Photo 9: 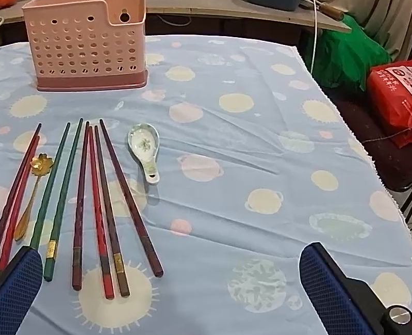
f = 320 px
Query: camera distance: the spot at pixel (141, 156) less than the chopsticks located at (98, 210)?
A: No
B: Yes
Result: A
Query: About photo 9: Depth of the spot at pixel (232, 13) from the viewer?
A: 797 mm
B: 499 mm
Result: A
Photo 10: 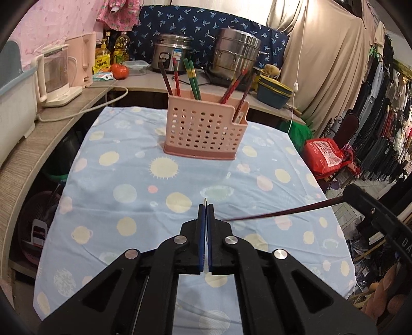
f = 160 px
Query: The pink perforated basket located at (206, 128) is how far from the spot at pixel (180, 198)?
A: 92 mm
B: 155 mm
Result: B
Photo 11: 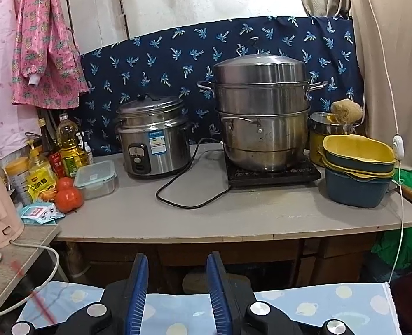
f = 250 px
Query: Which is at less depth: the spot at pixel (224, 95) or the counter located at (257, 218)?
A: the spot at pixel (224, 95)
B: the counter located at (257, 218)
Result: B
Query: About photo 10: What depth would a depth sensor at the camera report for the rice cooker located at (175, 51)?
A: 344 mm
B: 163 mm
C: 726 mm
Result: C
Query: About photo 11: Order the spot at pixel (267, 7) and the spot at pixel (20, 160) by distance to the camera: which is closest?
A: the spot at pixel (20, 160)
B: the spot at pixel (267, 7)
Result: A
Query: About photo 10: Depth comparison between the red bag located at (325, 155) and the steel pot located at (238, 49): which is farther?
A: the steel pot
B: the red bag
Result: B
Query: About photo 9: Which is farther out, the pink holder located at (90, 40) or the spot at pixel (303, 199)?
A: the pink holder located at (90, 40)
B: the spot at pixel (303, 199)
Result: A
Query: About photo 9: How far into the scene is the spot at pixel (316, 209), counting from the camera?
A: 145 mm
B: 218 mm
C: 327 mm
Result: C
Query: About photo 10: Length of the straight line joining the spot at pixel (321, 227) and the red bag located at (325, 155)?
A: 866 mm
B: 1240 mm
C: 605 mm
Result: A
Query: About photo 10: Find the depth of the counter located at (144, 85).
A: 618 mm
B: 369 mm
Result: A
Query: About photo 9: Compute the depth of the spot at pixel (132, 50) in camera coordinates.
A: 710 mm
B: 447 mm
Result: B
